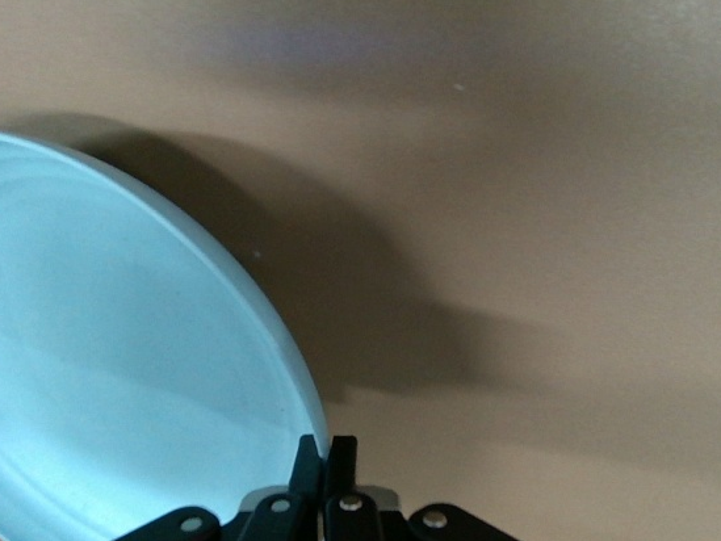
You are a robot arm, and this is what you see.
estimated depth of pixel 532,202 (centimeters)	14.2
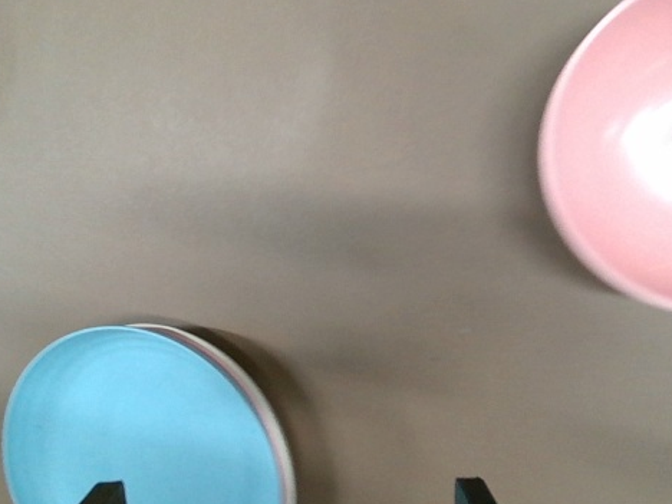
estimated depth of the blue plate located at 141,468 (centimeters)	36.6
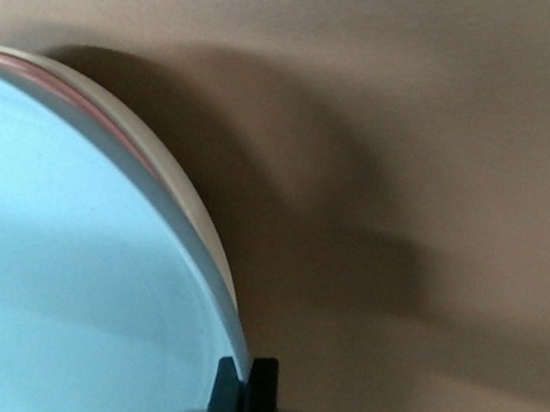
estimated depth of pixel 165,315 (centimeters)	18.4
